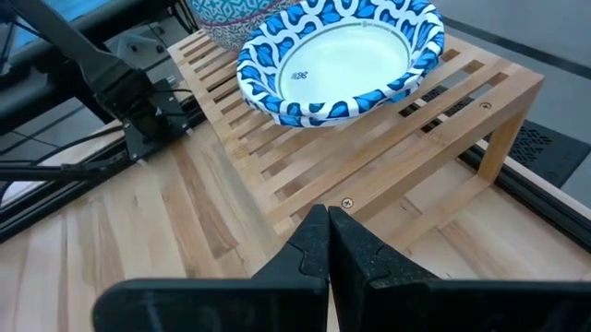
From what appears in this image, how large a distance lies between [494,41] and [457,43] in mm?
1776

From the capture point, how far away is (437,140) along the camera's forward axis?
242mm

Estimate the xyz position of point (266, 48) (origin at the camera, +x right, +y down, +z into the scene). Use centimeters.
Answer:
(-3.4, -12.1, 30.6)

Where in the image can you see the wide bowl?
(341, 55)

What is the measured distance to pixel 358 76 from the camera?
0.960 feet

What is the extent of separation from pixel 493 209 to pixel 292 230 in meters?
0.281

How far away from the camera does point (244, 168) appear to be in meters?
0.281

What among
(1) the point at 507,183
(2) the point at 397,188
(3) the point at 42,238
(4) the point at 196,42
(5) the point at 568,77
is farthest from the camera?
(5) the point at 568,77

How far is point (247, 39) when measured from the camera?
0.331 m

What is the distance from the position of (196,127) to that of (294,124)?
42.2 cm

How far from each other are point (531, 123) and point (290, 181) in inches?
28.66

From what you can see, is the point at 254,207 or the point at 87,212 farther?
the point at 87,212

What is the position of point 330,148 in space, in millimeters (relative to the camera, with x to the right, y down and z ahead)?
(27, -16, 266)

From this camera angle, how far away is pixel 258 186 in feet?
0.865

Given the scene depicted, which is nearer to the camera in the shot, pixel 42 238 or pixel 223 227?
pixel 223 227

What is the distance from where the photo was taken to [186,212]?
0.488m

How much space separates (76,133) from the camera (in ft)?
6.871

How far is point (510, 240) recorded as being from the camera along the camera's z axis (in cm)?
34.5
